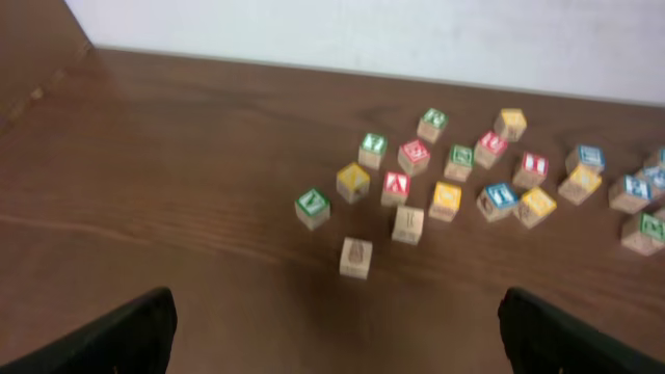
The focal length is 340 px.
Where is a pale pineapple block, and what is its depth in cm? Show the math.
Location: (444, 208)
Edges: (441, 220), (451, 185)
Span in the image = √((451 - 441)² + (220 - 185)²) = 36 px
Physical span ≈ 4.4 cm
Depth = focal length · physical span / span in the image = 340 · 4.4 / 36 = 41.6 cm
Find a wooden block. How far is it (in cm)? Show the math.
Location: (497, 201)
Edges: (481, 211), (512, 191)
Span in the image = √((512 - 481)² + (211 - 191)²) = 37 px
Physical span ≈ 4.3 cm
Depth = focal length · physical span / span in the image = 340 · 4.3 / 37 = 39.5 cm
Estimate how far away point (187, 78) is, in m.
0.563
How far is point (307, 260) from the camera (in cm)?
38.3
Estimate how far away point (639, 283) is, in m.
0.372
